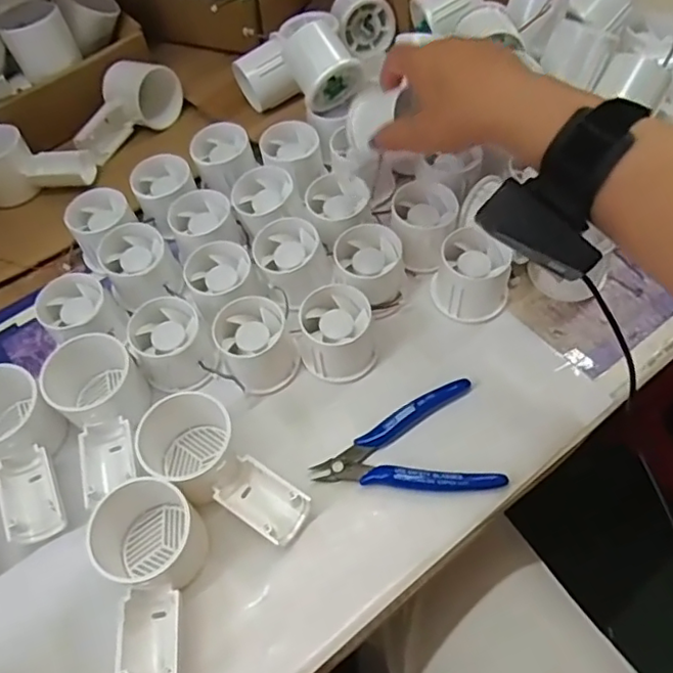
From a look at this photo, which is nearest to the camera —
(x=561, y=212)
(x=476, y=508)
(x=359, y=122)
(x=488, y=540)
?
(x=561, y=212)

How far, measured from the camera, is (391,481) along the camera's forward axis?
39.7 cm

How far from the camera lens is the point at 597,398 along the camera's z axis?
0.426m

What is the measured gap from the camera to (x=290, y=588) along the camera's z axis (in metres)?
0.379

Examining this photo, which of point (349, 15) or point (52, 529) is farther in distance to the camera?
point (349, 15)

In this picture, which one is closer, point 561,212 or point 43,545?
point 561,212

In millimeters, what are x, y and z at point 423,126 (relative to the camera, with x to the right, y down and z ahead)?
(55, -131, 379)

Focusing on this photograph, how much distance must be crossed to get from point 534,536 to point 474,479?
707 millimetres

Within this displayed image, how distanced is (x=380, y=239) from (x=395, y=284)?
0.036 metres

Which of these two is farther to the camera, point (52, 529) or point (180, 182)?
point (180, 182)

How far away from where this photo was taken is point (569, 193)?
0.336 metres

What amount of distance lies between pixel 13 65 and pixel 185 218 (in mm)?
274

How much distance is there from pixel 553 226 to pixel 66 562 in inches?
14.28

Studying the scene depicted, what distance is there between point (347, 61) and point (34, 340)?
0.345 m

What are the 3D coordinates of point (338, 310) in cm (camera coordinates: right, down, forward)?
(0.1, -1.9, 43.6)

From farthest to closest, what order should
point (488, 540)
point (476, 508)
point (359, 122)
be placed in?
point (488, 540) > point (359, 122) > point (476, 508)

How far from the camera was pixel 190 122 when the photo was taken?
62.4 centimetres

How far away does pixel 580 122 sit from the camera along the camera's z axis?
1.056 ft

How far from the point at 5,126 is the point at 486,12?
1.439 ft

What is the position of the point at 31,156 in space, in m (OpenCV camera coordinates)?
(-0.287, -0.169, 0.570)

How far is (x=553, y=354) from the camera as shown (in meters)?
0.444

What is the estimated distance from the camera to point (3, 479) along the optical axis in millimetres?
403

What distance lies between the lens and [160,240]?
48.6cm
